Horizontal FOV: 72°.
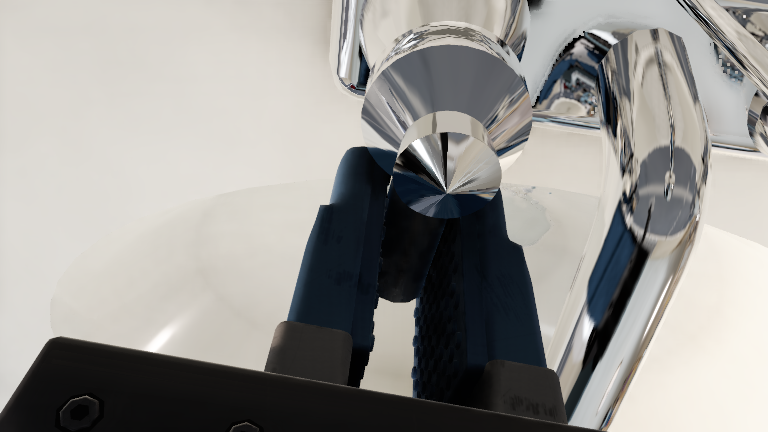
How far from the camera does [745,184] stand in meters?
0.180

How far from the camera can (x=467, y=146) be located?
83 millimetres

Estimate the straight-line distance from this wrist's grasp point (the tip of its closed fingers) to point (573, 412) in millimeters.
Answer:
65

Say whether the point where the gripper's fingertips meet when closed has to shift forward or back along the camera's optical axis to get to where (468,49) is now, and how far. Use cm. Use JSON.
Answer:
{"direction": "back", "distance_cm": 4.2}

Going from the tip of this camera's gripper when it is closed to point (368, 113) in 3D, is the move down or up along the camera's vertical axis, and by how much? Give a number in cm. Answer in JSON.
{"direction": "up", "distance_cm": 2.0}

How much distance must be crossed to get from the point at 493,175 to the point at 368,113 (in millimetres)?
27

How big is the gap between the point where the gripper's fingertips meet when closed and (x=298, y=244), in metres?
0.250

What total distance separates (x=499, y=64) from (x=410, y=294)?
2.18 inches

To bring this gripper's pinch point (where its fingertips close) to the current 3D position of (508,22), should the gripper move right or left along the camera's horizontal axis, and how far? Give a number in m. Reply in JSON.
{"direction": "right", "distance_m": 0.021}

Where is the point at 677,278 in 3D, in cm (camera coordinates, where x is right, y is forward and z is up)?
(6.3, 11.4, -1.4)

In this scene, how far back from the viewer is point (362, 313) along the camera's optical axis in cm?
8.4

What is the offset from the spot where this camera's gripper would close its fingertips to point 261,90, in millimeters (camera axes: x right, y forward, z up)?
(-44, 38, 41)

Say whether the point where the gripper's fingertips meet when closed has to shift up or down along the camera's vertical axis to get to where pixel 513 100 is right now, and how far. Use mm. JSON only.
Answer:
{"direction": "up", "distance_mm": 21}

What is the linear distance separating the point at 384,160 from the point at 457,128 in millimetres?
23

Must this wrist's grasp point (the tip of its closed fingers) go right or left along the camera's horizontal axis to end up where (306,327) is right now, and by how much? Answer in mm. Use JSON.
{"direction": "left", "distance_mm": 17}

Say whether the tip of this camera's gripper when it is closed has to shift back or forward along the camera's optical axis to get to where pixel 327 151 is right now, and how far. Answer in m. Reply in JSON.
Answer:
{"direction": "forward", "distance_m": 0.053}

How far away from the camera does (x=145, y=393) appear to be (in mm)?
60

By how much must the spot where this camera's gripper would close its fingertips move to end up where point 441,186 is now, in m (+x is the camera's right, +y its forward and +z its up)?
(0.004, -0.046, 0.005)

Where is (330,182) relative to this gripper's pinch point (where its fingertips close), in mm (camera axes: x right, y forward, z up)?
(-38, 196, 21)

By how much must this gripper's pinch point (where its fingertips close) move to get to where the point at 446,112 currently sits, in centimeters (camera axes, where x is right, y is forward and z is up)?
(0.5, -4.3, 1.8)
